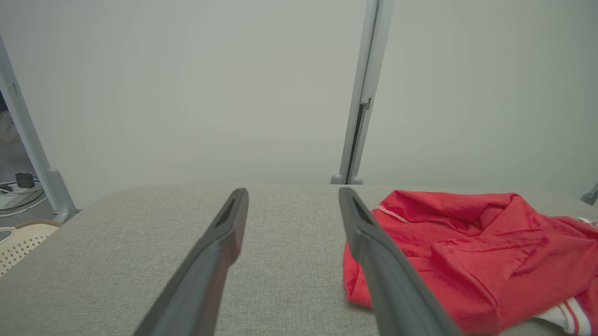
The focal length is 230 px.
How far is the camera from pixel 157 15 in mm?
565

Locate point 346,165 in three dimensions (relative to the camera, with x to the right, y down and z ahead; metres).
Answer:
(0.167, -0.042, 0.806)

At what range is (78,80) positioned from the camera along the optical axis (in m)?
0.613

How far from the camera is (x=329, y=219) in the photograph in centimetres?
35.8

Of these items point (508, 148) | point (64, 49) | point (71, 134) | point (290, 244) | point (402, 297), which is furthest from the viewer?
point (508, 148)

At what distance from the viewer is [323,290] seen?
0.243 meters

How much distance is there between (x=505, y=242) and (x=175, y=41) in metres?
0.784

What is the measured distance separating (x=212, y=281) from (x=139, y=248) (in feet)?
0.945

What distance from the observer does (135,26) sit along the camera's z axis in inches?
22.47

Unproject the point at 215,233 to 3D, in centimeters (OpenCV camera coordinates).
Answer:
(-2.9, 1.9, 8.0)

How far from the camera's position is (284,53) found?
630 mm

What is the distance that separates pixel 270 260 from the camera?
0.908 feet

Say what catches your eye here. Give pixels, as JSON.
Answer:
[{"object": "pale basket", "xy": [18, 238]}]

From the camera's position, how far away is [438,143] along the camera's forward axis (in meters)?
0.763

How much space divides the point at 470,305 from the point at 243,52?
2.272ft

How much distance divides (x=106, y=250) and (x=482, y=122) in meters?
1.000

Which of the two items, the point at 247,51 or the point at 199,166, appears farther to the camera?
the point at 199,166

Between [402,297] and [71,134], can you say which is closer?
[402,297]
